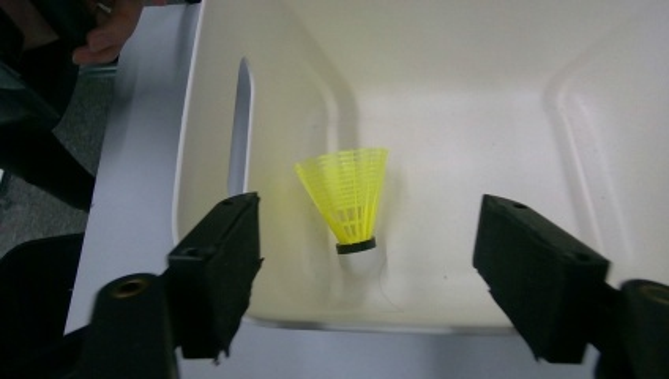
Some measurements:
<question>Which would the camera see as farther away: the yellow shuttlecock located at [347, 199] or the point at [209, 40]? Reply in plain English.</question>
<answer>Comparing the yellow shuttlecock located at [347, 199] with the point at [209, 40], the object at greater depth is the yellow shuttlecock located at [347, 199].</answer>
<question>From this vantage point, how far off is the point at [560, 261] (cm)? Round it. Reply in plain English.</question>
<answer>The range from the camera to the point at [560, 261] is 7cm.</answer>
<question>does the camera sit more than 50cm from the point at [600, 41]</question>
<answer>no</answer>
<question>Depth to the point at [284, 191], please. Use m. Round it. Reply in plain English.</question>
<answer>The z-distance from the camera to the point at [284, 191] is 0.22m.</answer>
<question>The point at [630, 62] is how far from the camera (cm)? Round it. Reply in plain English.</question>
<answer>From the viewpoint of this photo, the point at [630, 62] is 22cm away.</answer>
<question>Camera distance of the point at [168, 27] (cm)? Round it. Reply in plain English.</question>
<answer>Along the camera's viewing axis, the point at [168, 27] is 33cm out.</answer>
